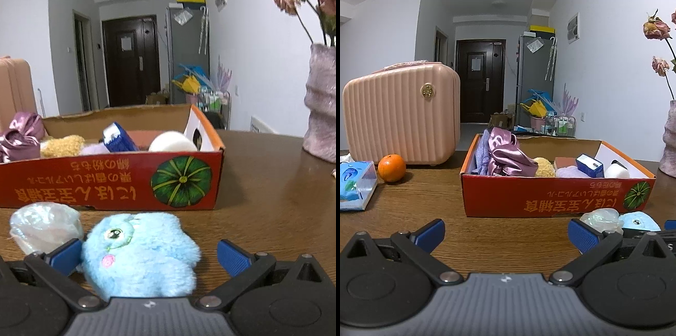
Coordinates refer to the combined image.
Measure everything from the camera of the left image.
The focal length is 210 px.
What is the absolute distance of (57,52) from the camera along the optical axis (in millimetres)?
2167

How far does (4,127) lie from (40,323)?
45.1cm

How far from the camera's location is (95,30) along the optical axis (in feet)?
11.118

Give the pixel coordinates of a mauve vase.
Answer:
(330, 108)

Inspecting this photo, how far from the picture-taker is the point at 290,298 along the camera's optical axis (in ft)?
0.158

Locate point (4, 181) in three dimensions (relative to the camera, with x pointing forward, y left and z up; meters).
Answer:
(0.194, 0.197, -0.010)

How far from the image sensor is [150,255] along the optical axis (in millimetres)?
107

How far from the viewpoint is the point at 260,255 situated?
0.088m

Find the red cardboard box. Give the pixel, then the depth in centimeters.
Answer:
[100, 186], 20.0 centimeters

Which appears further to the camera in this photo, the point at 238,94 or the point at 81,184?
the point at 238,94

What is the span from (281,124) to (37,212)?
3.537 feet

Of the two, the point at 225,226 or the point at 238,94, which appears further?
the point at 238,94

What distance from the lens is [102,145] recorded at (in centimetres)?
26.2

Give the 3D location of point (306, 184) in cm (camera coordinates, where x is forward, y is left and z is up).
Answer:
(26.8, -21.5, -1.8)

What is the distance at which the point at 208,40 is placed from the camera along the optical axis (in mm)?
2390

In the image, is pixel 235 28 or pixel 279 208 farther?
pixel 235 28

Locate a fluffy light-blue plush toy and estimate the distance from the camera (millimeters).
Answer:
(141, 249), 110 millimeters

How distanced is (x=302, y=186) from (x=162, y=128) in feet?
0.895

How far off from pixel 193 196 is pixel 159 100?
13.054 feet

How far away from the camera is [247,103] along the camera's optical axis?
139.7 cm
